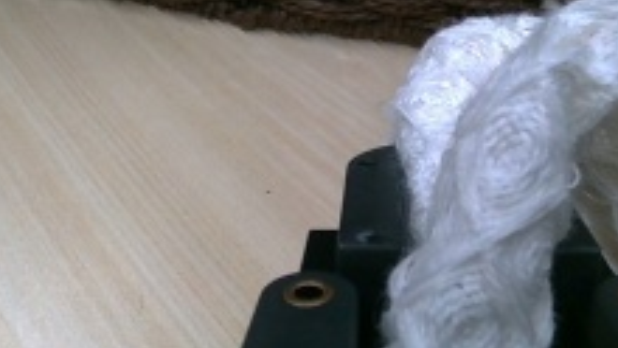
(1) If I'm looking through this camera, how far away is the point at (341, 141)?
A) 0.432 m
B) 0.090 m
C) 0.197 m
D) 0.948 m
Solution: C
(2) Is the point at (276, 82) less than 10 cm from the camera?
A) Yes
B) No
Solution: B
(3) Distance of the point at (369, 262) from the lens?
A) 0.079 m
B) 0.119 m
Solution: A
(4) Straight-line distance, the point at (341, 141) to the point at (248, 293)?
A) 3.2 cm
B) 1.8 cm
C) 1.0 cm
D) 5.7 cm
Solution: D
